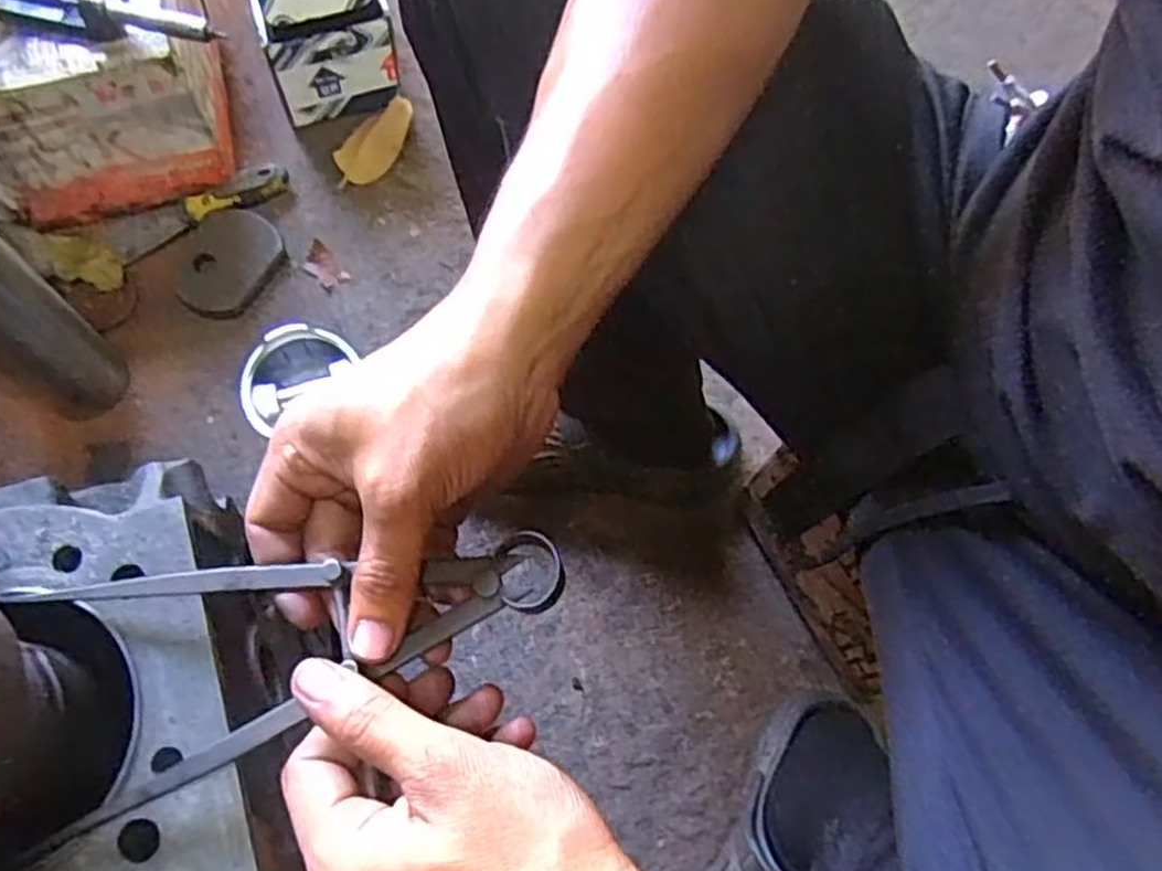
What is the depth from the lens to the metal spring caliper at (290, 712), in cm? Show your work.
Edges: (0, 599), (546, 535)
Actual size across the view ≈ 20.2 cm
Apparent size = sqrt((546 - 0)^2 + (599 - 535)^2) = 550 px
Focal length ≈ 830 px
Depth = focal length * actual size / apparent size = 830 * 20.2 / 550 = 30.5 cm
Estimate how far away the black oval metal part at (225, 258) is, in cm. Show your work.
Edges: (180, 258), (287, 258)
Actual size across the view ≈ 10.6 cm
Apparent size = 287 - 180 = 107 px
Depth = focal length * actual size / apparent size = 830 * 10.6 / 107 = 82.2 cm
